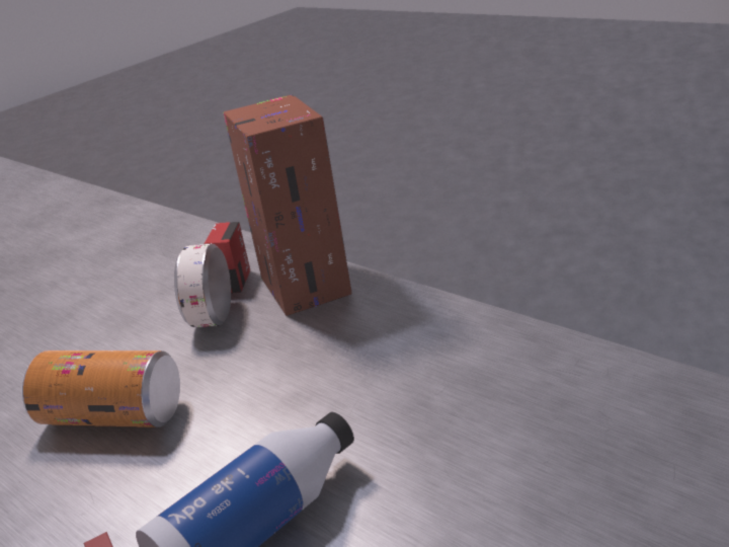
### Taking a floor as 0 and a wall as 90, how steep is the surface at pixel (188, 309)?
approximately 88°

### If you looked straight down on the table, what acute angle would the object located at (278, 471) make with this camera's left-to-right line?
approximately 46°

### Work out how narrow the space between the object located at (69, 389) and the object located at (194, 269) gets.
approximately 8.0 cm

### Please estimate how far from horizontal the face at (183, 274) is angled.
approximately 42°

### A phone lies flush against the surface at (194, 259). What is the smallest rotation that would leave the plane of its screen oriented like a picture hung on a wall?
approximately 69°

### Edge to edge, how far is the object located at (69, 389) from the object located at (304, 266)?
approximately 14.3 cm

